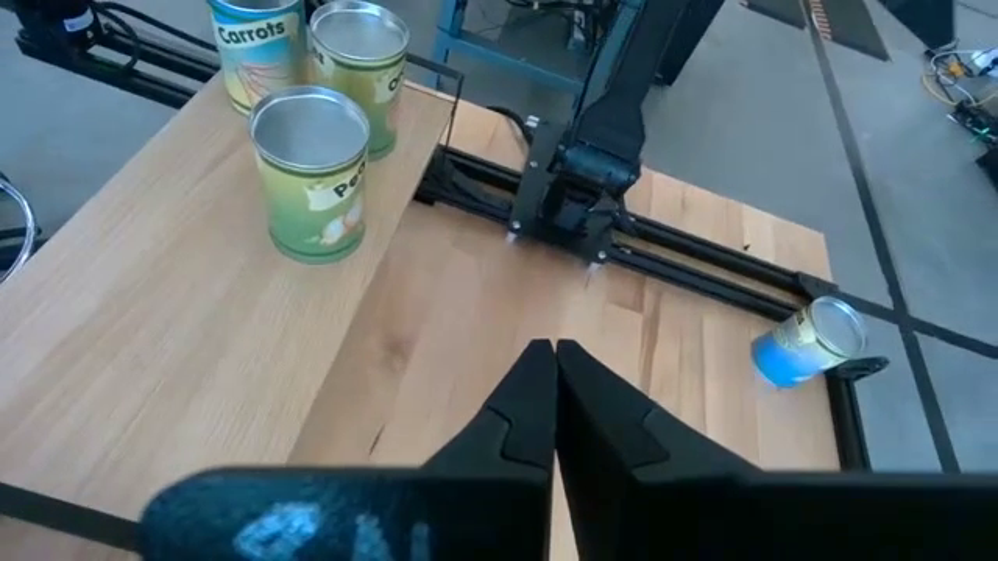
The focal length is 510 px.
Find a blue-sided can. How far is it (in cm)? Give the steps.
Pixel: (819, 340)
Endpoints: (794, 314), (822, 369)
Size in pixels = √((822 − 794)² + (369 − 314)²) = 62 px
Physical size ≈ 6.5 cm
Depth = focal length × physical size / size in pixels = 510 × 6.5 / 62 = 53.5 cm
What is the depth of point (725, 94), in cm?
255.4
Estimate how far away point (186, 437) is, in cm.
28.0
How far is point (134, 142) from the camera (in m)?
1.404
